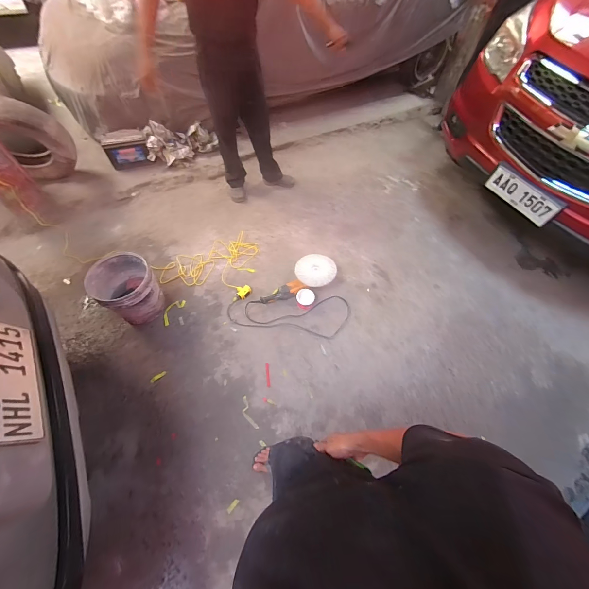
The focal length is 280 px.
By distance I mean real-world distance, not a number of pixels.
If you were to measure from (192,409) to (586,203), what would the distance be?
84.07 inches

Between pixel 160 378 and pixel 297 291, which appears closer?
pixel 160 378

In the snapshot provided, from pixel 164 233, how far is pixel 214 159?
31.73 inches

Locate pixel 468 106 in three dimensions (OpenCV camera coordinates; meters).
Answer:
(1.023, -1.106, 1.635)

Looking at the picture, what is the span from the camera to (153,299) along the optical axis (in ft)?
5.034

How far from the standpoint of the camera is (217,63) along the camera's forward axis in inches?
57.76

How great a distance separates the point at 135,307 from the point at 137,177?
3.908 ft

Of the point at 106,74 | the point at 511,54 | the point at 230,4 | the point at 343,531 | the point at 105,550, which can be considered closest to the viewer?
the point at 343,531

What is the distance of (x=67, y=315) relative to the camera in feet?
5.127

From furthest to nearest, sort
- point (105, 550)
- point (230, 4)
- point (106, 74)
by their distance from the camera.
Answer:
point (106, 74) → point (230, 4) → point (105, 550)

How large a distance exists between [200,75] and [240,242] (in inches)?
36.61

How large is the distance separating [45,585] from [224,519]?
64.7cm

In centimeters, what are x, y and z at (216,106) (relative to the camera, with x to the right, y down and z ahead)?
(-46.2, -110.6, 163.9)

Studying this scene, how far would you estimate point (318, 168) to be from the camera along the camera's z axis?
239.7 cm

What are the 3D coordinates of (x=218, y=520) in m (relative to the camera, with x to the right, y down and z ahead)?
(-0.310, 0.923, 1.135)

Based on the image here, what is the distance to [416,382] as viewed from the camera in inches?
58.65

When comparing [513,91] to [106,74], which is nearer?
[513,91]

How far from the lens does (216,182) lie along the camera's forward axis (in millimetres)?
2119

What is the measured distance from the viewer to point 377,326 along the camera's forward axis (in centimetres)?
170.9

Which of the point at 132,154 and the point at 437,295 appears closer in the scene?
the point at 437,295

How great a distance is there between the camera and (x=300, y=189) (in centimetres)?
222.1

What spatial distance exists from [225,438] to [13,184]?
1.797 m

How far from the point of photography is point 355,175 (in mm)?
2405
